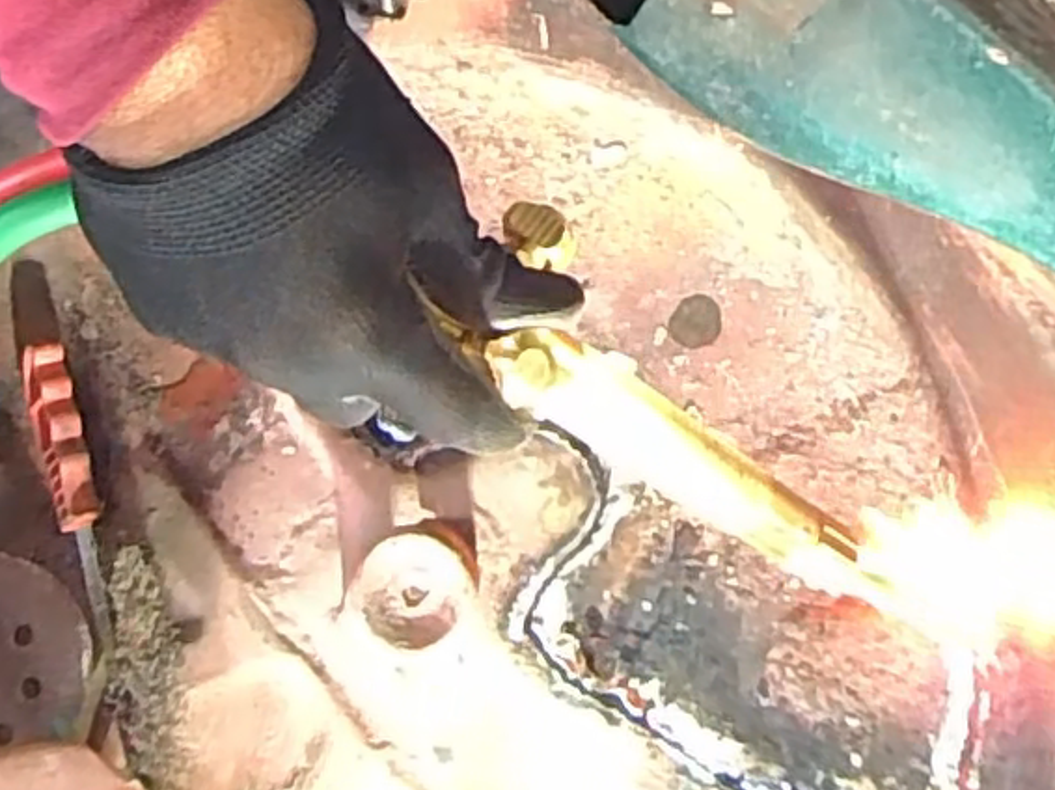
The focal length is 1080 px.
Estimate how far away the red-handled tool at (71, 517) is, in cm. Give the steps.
Edges: (31, 345), (109, 657)
Physical size across the view ≈ 16.1 cm
Apparent size = sqrt((109 - 31)^2 + (657 - 345)^2) = 322 px
Distance from the camera = focal length * physical size / apparent size = 1080 * 16.1 / 322 = 54.0 cm
